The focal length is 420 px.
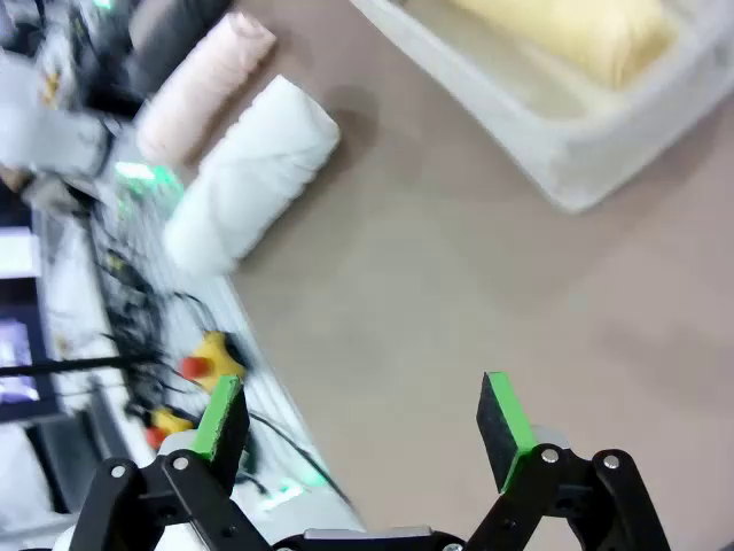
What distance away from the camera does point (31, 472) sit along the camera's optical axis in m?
0.921

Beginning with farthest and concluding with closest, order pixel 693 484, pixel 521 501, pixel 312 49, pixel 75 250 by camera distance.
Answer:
pixel 75 250, pixel 312 49, pixel 693 484, pixel 521 501

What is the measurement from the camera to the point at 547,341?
0.284 m

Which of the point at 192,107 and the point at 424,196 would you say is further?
the point at 192,107

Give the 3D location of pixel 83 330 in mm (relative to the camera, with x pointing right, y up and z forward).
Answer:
(-818, -134, 997)

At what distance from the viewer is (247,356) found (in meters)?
0.650

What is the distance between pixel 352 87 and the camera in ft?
1.242

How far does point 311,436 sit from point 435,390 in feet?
0.487

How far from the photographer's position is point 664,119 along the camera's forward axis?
19.0cm

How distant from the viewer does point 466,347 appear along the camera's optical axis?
318 millimetres

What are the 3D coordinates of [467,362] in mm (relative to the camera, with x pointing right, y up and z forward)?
(78, -62, 317)

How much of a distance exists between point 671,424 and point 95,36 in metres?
2.129

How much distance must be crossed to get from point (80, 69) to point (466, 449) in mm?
2168

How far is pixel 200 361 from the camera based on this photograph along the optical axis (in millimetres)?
604

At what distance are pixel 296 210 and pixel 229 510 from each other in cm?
36.1

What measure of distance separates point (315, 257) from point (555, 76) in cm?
27.0

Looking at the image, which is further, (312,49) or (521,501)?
(312,49)

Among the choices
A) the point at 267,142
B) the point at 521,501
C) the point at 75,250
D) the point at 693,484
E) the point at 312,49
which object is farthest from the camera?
the point at 75,250

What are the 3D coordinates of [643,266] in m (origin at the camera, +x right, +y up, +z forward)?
(0.192, 0.011, 0.247)

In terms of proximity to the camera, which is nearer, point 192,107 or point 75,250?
point 192,107

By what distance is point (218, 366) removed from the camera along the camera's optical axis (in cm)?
61.6

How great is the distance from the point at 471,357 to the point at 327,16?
38.5cm

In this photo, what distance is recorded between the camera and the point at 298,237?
1.349ft
